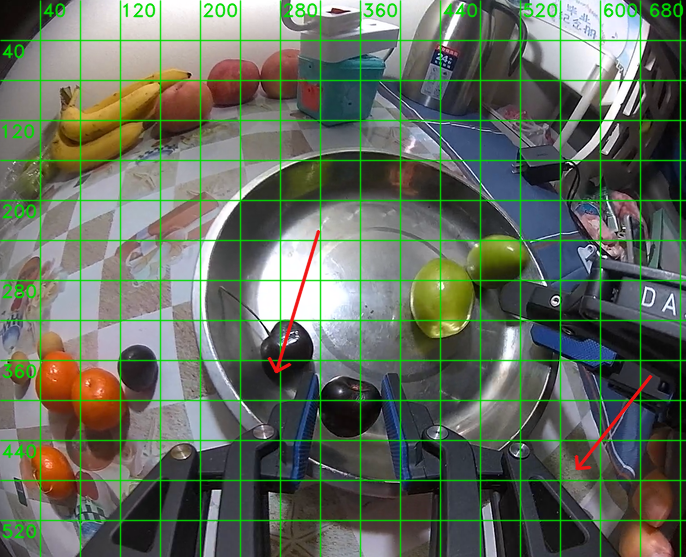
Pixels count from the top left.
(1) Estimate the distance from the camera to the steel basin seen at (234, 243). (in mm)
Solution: 156 millimeters.
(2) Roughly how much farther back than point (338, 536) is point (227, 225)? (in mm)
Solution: 55 millimeters.
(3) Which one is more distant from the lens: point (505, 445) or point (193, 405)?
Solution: Point (193, 405).
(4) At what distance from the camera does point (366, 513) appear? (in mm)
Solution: 106 millimeters.
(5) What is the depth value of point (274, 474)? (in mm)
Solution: 61 millimeters.
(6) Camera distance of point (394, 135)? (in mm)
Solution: 293 millimeters.
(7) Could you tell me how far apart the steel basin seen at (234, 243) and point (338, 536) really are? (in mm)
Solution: 178 millimeters.
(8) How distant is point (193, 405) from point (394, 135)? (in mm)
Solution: 326 millimeters.
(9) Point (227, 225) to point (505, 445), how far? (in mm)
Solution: 197 millimeters.
